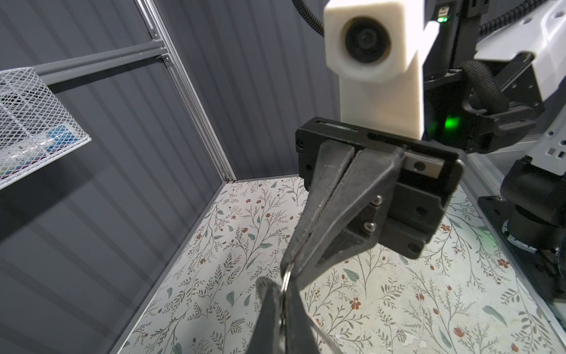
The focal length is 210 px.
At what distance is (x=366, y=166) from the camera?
0.12 m

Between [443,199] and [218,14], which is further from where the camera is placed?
[218,14]

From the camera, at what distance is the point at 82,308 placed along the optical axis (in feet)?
1.34

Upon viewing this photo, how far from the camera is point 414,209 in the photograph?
0.13 m

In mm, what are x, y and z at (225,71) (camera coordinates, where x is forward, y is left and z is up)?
(637, 177, 301)

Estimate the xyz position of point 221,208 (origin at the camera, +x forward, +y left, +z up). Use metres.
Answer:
(0.693, 0.205, -0.096)

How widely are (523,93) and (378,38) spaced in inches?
7.35

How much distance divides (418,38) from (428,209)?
8.6 centimetres

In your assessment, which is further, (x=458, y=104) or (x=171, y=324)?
(x=171, y=324)

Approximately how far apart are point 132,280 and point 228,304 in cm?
25.8

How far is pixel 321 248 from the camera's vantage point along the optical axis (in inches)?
4.03

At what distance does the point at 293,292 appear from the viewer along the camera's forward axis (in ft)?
0.28

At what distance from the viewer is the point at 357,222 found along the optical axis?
136mm

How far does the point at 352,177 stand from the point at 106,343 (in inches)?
24.33

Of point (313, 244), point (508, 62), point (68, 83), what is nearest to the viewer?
point (313, 244)

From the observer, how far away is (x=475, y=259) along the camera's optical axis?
374 mm

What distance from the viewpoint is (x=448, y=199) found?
0.12 meters
